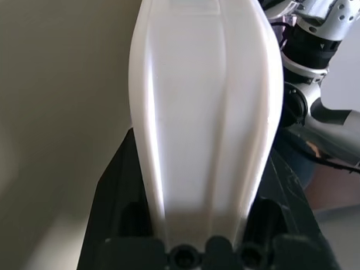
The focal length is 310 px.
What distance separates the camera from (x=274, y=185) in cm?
8.3

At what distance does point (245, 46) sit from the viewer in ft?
0.236

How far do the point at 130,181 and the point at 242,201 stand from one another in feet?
0.096

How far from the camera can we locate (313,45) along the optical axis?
1.439 feet

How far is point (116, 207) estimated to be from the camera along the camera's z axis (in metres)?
0.075

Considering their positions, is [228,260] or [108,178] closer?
[228,260]

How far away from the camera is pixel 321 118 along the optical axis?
1.512 ft

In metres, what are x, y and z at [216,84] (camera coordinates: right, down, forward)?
(0.008, -0.012, 0.071)

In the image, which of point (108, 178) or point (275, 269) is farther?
point (108, 178)

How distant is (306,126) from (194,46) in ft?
1.448

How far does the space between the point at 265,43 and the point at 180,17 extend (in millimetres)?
21

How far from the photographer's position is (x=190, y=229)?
0.076 meters

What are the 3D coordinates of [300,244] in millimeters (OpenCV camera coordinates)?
(25, 22, 65)

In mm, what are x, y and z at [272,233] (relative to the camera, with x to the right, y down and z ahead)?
(23, 25, 79)

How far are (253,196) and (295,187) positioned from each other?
0.048 ft

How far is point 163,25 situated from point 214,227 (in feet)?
0.167

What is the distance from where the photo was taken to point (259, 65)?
0.236ft

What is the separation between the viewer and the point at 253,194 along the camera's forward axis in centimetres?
7.7

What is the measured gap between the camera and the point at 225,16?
0.073 metres
